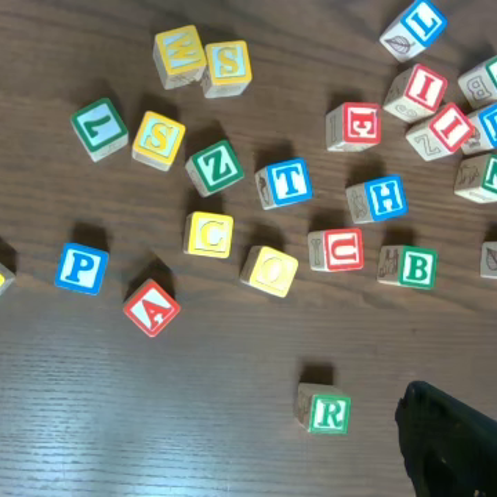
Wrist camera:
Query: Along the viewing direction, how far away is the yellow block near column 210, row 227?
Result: approx. 319 mm
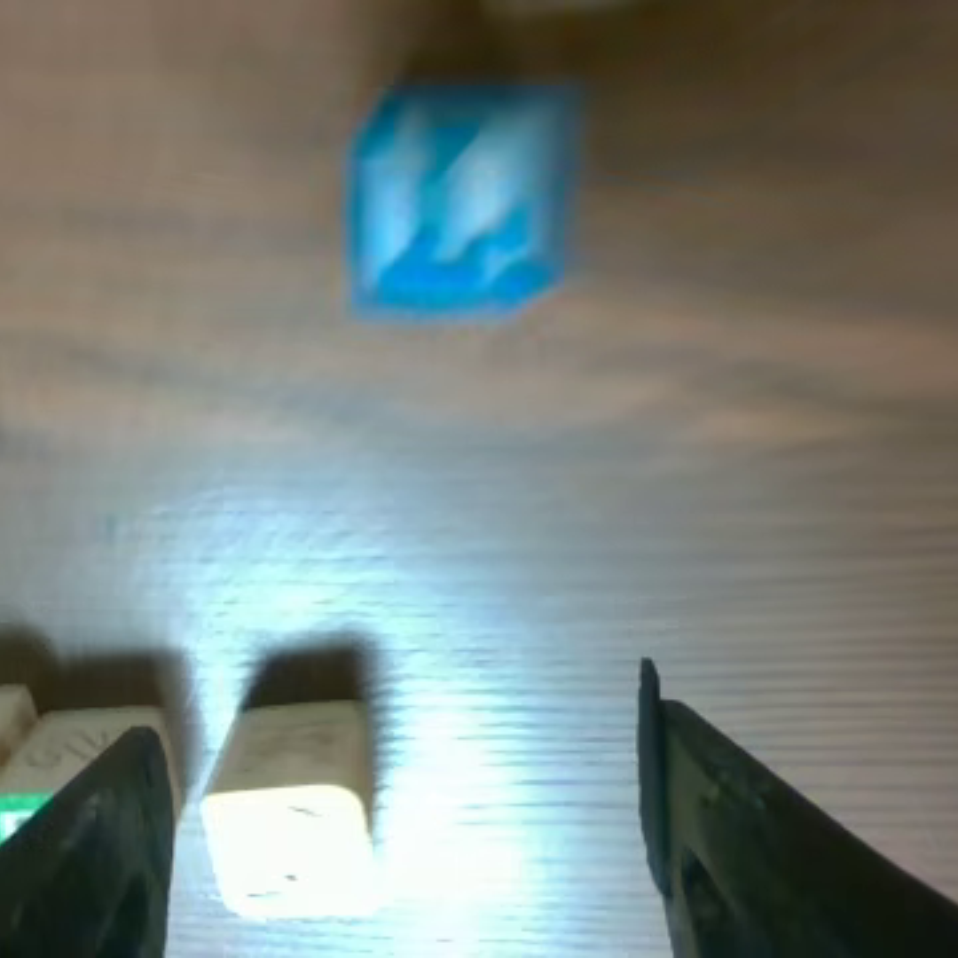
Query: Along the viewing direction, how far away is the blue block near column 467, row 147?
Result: approx. 130 mm
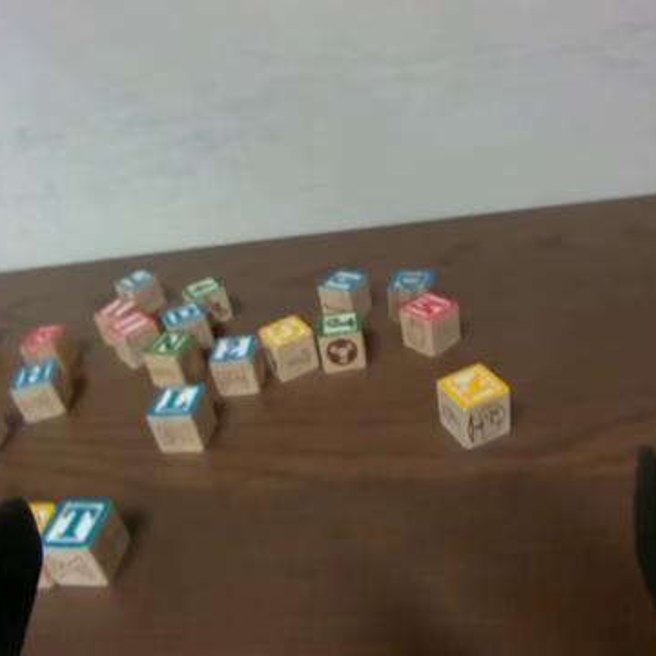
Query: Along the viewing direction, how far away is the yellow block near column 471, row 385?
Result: approx. 331 mm
